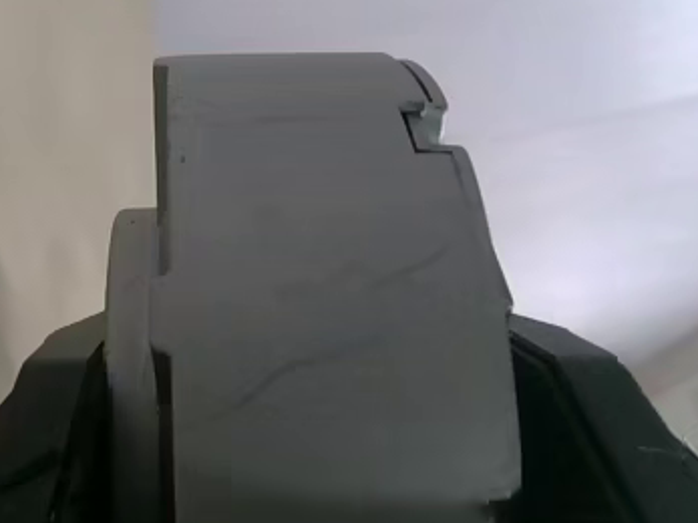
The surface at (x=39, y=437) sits 66mm from the camera.
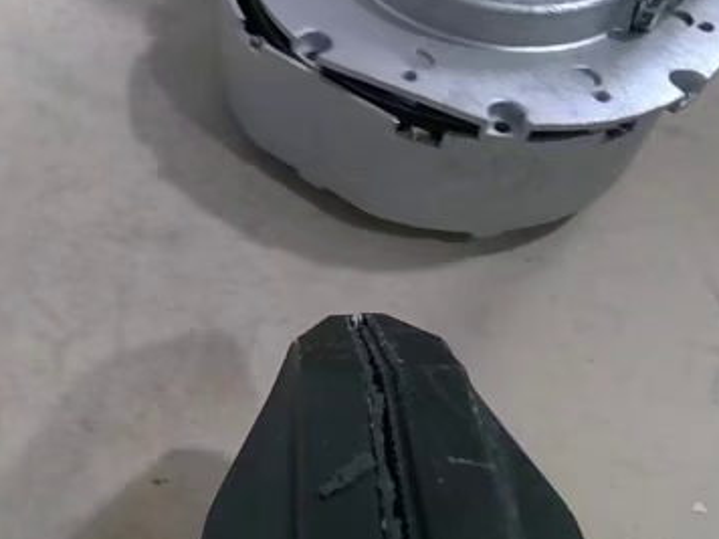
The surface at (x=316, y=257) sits 139mm from the camera.
